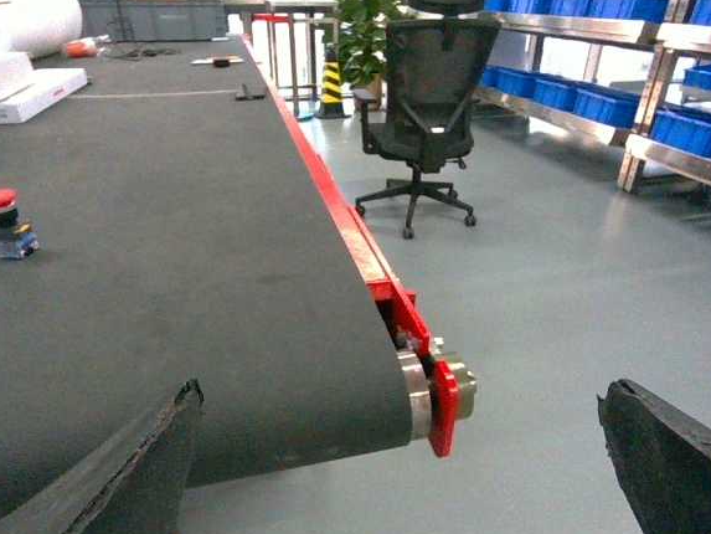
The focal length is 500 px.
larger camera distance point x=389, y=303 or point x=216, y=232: point x=216, y=232
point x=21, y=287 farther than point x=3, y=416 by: 15.8 centimetres
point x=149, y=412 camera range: 8.6 centimetres
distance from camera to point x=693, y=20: 247.8 centimetres
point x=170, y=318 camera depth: 50.3 centimetres
